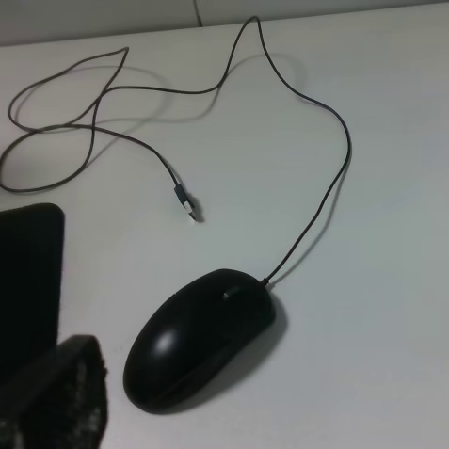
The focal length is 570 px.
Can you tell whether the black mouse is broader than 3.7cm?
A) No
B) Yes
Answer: B
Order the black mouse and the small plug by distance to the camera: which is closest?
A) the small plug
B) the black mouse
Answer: B
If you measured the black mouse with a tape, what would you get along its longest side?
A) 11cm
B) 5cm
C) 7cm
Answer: A
